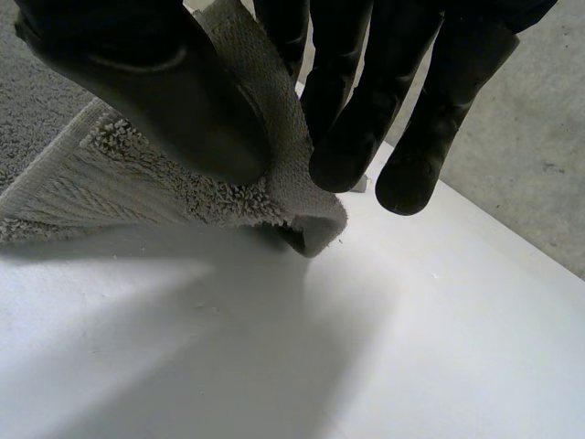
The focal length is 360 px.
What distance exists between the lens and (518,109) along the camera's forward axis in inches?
21.05

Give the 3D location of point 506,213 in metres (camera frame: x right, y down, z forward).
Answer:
(0.346, -0.005, 0.569)

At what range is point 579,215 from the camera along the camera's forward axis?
1.706ft

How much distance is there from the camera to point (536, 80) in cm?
51.7

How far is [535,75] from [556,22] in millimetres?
69

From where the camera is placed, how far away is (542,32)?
1.648 ft

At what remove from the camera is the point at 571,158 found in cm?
51.3

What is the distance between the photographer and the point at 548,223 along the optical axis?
54.1 cm

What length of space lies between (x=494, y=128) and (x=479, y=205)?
0.122 m

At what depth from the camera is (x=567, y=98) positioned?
0.502 m

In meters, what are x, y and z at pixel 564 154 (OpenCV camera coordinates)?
(0.398, -0.090, 0.516)

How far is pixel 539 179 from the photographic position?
537mm

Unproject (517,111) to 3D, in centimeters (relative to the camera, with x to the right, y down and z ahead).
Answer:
(34.3, -15.8, 53.6)

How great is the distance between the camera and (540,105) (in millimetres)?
519

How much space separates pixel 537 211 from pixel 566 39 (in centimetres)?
24.2

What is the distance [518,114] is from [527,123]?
19 mm

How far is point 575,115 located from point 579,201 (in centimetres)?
12.3
